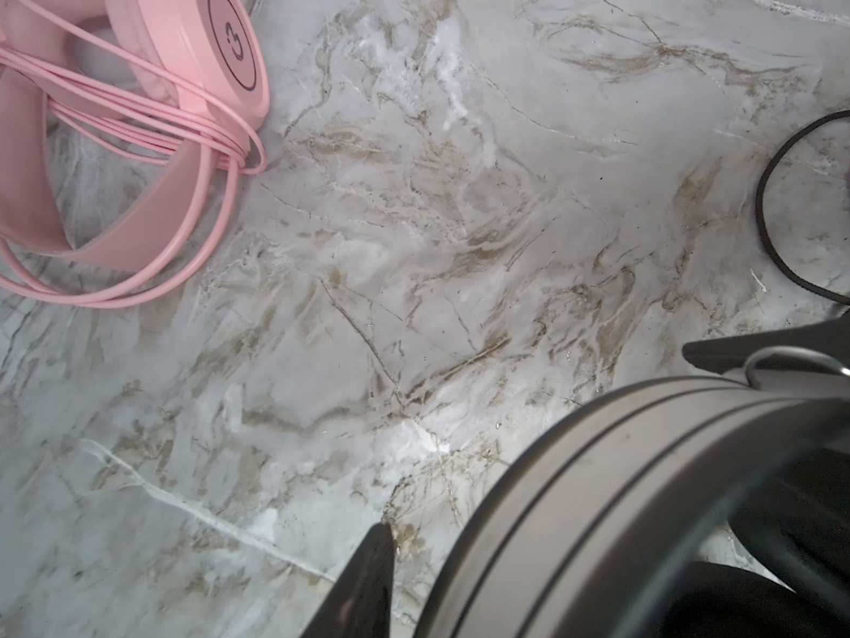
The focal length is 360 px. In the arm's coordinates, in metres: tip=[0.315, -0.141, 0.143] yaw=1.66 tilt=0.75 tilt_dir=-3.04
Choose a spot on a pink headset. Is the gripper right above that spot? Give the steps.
Pink headset: at (192, 55)
Going straight down, the gripper lands at: (461, 493)
Gap right in the image ≈ -0.155 m
Gap up in the image ≈ 0.229 m
Image right, in the arm's axes = (cos(yaw), sin(yaw)) = (cos(1.66), sin(1.66)) = (-0.089, 0.996)
Image up, in the arm's axes = (-sin(yaw), cos(yaw)) = (-0.996, -0.089)
Move = gap right · image right + gap up · image up = -0.155 · (-0.089, 0.996) + 0.229 · (-0.996, -0.089) = (-0.214, -0.175) m
Goal = tip + move = (0.315, -0.141) + (-0.214, -0.175) = (0.101, -0.316) m
Length of the move = √((-0.214)² + (-0.175)²) = 0.276 m
Lined up (within 0.02 m)? 0.276 ≥ 0.02, so no
